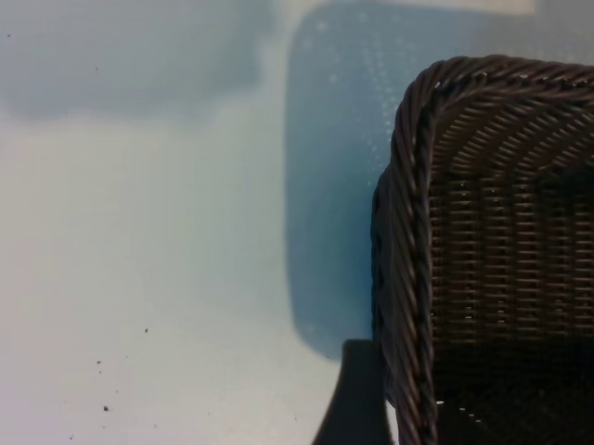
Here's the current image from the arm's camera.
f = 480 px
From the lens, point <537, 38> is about three hundred forty-one millimetres away.
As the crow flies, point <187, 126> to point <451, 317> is two hundred fourteen millimetres.
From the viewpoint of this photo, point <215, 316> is three hundred eight millimetres away.
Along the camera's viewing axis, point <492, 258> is three hundred twenty-three millimetres out.
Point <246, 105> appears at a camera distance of three hundred ten millimetres.
